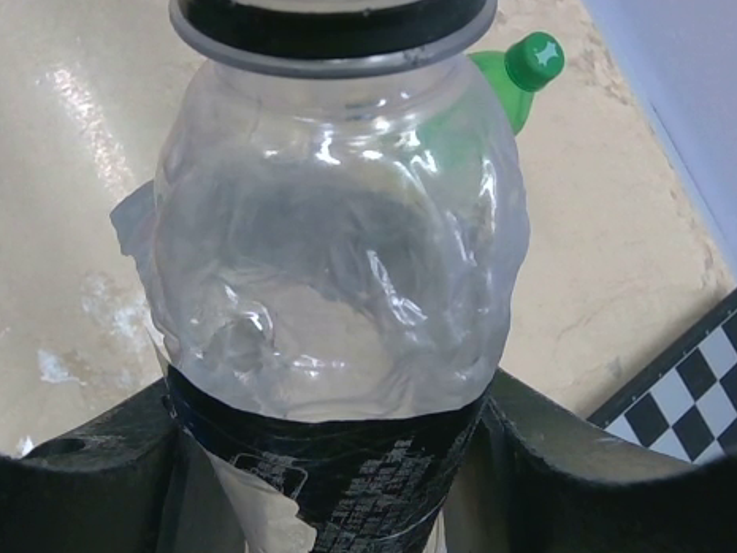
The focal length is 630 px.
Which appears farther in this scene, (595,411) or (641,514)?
(595,411)

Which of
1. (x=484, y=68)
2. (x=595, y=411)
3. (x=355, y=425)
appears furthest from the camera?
(x=595, y=411)

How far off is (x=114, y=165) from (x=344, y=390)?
397 mm

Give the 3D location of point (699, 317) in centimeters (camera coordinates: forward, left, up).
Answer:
(58.6, -30.8, -3.8)

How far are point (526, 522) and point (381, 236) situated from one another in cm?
3.8

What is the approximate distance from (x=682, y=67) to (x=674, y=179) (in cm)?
10.7

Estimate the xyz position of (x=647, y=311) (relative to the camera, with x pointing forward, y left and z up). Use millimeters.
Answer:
(564, -249, -31)

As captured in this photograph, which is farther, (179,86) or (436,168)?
(179,86)

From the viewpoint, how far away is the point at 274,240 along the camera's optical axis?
0.203ft

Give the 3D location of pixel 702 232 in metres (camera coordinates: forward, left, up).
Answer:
(0.609, -0.324, 0.043)

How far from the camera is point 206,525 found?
0.089 m

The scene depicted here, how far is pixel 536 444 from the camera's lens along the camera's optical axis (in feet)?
0.260

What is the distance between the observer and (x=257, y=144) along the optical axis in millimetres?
60

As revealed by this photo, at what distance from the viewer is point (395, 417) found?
70 mm

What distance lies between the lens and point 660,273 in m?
0.579

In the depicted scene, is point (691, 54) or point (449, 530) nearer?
point (449, 530)

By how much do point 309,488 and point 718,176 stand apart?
25.81 inches

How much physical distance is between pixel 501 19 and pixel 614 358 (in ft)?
1.045

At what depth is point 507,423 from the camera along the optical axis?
88 millimetres

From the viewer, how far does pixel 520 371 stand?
50.4 centimetres

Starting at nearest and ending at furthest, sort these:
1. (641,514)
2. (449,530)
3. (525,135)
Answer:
1. (641,514)
2. (449,530)
3. (525,135)

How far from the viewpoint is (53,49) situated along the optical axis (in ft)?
1.354

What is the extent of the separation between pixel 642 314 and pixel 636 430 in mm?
107
